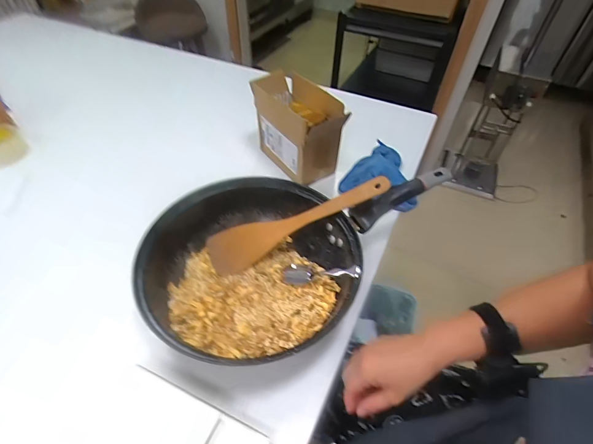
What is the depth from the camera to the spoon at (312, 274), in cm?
52.5
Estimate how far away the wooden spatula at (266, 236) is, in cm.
56.4
